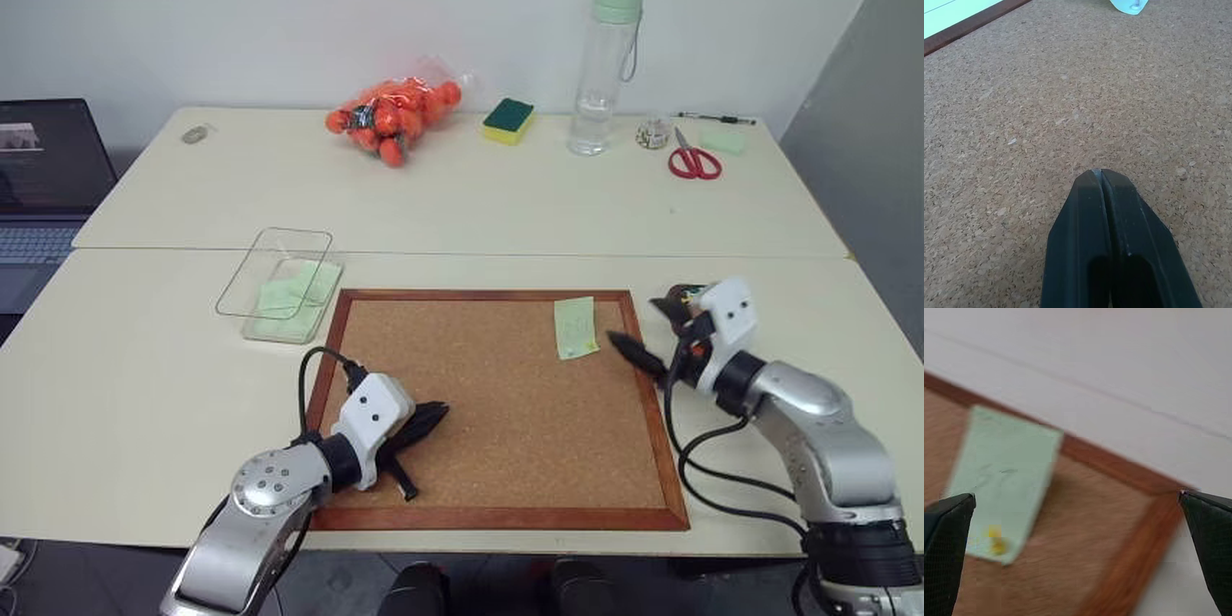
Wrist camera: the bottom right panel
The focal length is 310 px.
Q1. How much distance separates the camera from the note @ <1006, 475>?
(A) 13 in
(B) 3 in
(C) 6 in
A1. C

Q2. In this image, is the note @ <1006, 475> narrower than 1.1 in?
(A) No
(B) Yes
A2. A

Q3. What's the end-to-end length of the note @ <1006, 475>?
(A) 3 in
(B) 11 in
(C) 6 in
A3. A

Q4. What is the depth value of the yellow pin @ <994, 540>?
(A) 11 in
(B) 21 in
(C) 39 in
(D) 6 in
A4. D

